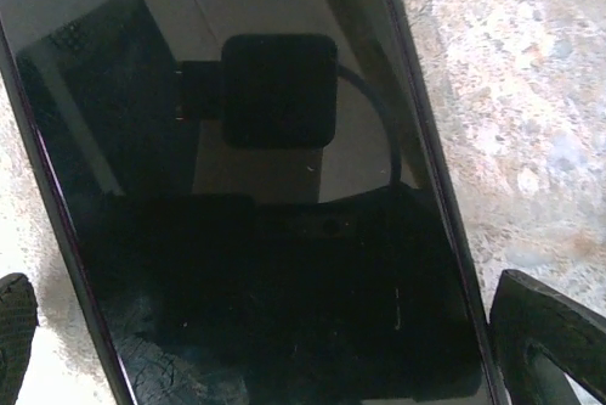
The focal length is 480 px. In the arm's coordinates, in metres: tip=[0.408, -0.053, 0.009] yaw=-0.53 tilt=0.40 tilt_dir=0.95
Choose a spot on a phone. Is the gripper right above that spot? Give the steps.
Phone: at (202, 35)
Going straight down, the gripper lands at: (262, 299)
Error right in the image ≈ -0.011 m
Error up in the image ≈ 0.052 m
Image right, in the arm's axes = (cos(yaw), sin(yaw)) = (cos(-0.53), sin(-0.53)) = (0.863, -0.506)
Image up, in the arm's axes = (-sin(yaw), cos(yaw)) = (0.506, 0.863)
Move = error right × image right + error up × image up = -0.011 × (0.863, -0.506) + 0.052 × (0.506, 0.863) = (0.017, 0.050) m
Goal = tip + move = (0.408, -0.053) + (0.017, 0.050) = (0.425, -0.003) m
Distance to move = √(0.017² + 0.050²) = 0.053 m
Lined up (within 0.02 m)? 0.053 ≥ 0.02, so no
